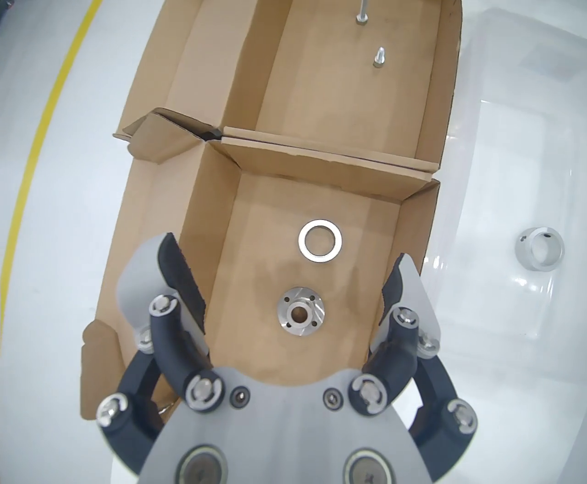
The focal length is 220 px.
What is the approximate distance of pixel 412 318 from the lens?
79 millimetres

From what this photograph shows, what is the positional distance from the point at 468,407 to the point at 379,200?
0.23 meters

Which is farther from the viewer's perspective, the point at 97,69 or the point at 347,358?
the point at 97,69

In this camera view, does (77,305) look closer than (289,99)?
No

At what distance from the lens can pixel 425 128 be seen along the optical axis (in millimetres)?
238

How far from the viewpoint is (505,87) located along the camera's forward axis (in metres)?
0.24

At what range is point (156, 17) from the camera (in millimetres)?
1153

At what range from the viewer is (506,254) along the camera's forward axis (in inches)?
9.25

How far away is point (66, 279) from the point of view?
3.680ft

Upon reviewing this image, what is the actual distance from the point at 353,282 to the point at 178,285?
210 millimetres

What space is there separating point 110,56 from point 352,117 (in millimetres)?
1715

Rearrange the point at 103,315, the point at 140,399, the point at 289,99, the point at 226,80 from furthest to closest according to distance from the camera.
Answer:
the point at 103,315
the point at 289,99
the point at 226,80
the point at 140,399

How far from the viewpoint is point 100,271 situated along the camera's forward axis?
1.10 meters

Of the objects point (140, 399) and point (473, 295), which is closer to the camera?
point (140, 399)

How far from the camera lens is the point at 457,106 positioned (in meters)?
0.25

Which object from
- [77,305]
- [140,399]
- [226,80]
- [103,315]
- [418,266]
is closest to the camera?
[140,399]

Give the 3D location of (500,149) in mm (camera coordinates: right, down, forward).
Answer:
(254, -113, 241)

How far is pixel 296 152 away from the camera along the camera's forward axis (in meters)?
0.21

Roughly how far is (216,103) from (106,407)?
27.0 centimetres

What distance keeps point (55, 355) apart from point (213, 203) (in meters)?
1.62

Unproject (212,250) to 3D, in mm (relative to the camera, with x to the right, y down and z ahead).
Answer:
(-89, 7, 268)

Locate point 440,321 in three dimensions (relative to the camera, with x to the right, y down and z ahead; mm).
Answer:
(176, 87, 241)

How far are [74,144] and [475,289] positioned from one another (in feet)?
5.89
